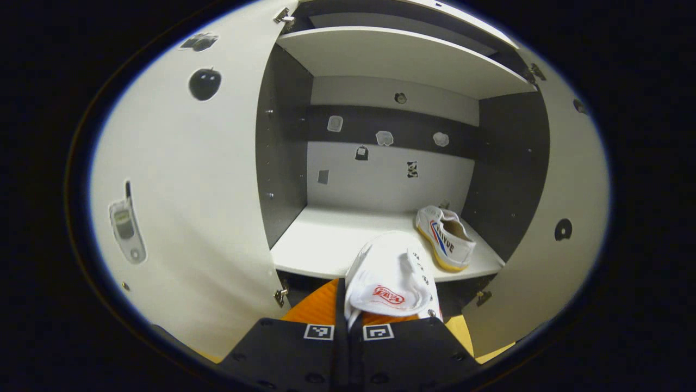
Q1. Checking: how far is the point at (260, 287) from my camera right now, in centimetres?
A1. roughly 22.3cm

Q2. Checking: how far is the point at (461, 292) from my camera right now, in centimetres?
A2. roughly 32.9cm

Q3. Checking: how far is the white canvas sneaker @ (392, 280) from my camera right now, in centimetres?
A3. roughly 12.5cm

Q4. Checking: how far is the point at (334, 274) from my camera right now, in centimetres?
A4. roughly 25.1cm

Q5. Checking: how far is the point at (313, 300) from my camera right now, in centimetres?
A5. roughly 10.2cm

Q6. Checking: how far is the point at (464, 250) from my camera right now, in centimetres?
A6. roughly 22.3cm

